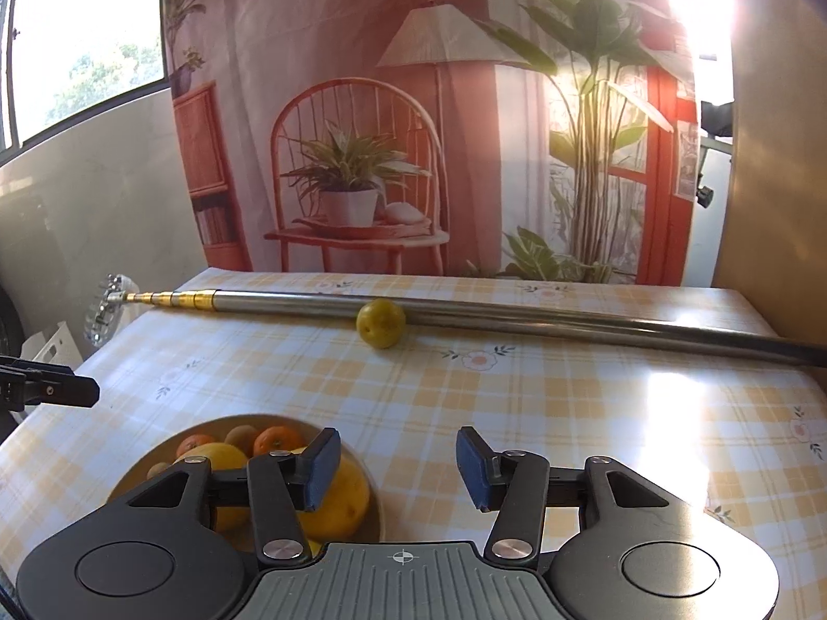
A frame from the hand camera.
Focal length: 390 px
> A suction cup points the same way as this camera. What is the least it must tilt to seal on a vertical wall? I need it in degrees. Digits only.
28
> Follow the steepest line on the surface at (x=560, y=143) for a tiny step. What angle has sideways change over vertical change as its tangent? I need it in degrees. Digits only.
0
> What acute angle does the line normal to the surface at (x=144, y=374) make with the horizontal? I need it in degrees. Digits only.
90
